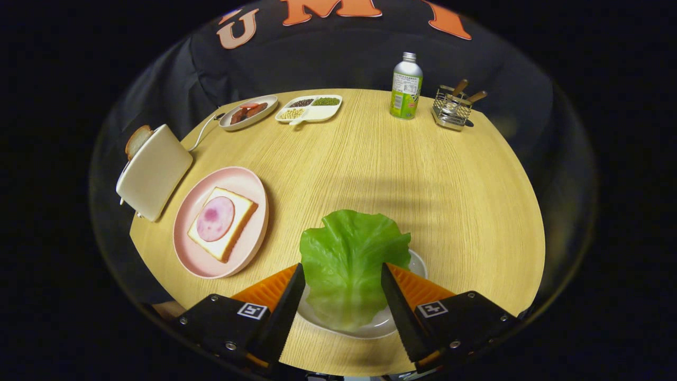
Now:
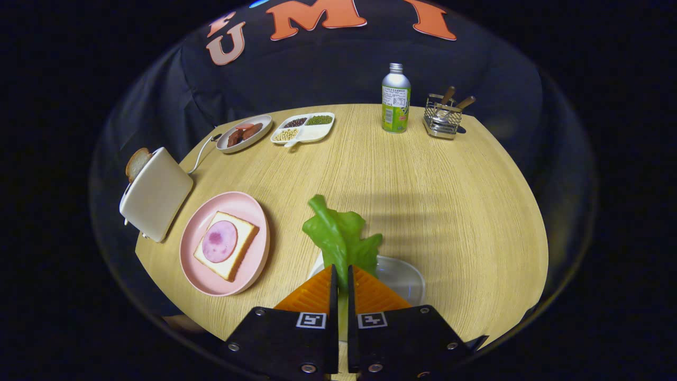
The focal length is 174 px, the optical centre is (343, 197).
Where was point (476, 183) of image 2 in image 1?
[481, 176]
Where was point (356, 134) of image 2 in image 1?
[364, 117]
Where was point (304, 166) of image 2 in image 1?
[309, 145]
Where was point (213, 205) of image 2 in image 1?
[212, 180]
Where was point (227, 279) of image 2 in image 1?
[221, 260]
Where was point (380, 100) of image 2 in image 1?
[390, 86]
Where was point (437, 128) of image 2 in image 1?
[445, 118]
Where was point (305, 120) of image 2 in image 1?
[312, 101]
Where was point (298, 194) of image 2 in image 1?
[300, 171]
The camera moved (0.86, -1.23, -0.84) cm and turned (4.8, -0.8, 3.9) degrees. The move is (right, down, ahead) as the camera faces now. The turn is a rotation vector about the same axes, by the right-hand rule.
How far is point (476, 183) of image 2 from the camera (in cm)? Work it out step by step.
Match in image 1: (481, 176)
Lens distortion: too large to triangulate
Estimated depth ~ 24.9 cm
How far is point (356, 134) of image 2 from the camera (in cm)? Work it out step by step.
Match in image 1: (364, 117)
Lens distortion: too large to triangulate
Estimated depth ~ 37.3 cm
